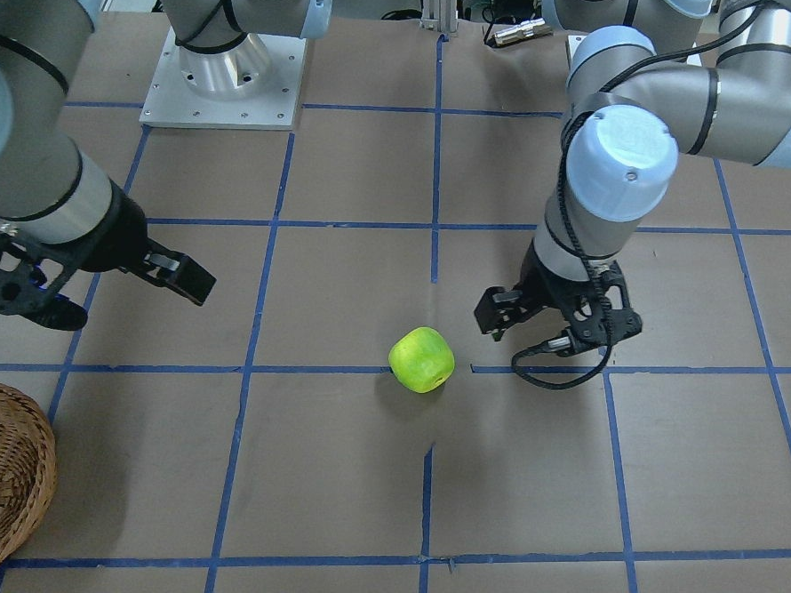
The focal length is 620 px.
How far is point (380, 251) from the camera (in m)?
0.946
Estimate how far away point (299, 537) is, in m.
0.741
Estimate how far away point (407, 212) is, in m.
0.985
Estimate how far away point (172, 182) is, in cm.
98.9
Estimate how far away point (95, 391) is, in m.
0.815
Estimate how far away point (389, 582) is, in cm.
72.1
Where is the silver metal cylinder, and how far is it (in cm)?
(526, 28), 118.6 cm
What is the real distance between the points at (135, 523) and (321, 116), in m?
0.673
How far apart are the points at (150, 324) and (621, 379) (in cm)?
66.3
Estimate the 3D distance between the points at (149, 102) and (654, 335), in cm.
92.0
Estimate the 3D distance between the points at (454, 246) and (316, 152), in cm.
29.5
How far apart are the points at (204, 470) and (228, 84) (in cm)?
63.4
